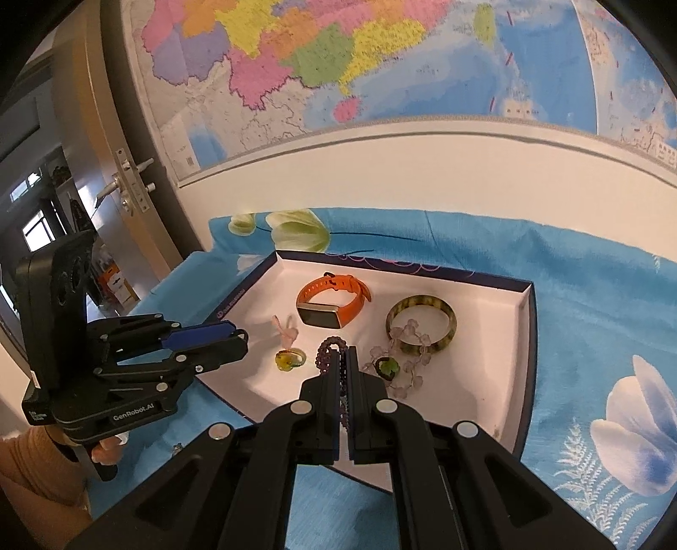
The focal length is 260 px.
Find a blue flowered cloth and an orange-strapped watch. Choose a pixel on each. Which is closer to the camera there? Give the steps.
Blue flowered cloth: at (332, 508), depth ≈ 12.5 cm
Orange-strapped watch: at (325, 316), depth ≈ 23.3 cm
Depths: 12.5 < 23.3
Answer: blue flowered cloth
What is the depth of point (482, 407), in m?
0.150
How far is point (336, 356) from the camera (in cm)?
11.3
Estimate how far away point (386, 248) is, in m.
0.315
